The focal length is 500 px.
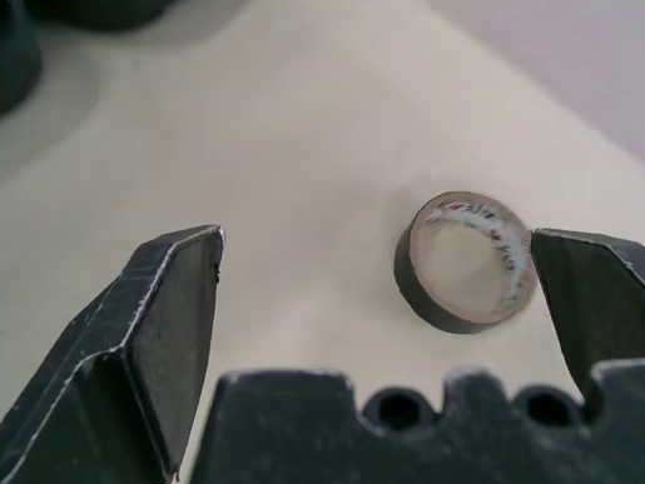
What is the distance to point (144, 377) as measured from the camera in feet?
0.210

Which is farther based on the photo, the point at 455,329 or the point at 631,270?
the point at 455,329

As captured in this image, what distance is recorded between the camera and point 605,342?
77 millimetres

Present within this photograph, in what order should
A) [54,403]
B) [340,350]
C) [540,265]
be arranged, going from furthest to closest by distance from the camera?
[340,350], [540,265], [54,403]

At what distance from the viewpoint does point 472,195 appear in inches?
7.75

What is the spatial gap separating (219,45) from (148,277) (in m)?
0.185

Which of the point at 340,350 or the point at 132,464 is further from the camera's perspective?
the point at 340,350

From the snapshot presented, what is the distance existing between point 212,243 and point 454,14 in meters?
0.227

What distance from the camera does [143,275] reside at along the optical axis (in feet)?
0.235

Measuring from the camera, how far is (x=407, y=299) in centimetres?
19.3

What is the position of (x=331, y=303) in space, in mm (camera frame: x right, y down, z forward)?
(4, 23, 188)

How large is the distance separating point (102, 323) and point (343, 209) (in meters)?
0.148

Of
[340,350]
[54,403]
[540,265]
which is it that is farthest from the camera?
[340,350]

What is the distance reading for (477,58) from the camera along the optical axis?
254mm

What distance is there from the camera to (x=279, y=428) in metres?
0.048

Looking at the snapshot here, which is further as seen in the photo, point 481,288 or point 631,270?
point 481,288

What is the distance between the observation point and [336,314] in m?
0.186

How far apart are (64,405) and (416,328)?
5.89 inches

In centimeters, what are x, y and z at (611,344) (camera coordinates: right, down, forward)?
(4.5, 1.6, 7.5)

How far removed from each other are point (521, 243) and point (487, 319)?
0.040 m

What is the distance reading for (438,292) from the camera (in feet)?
0.626

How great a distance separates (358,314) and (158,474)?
0.124m

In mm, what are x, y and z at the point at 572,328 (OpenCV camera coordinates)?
(45, 16, 87)
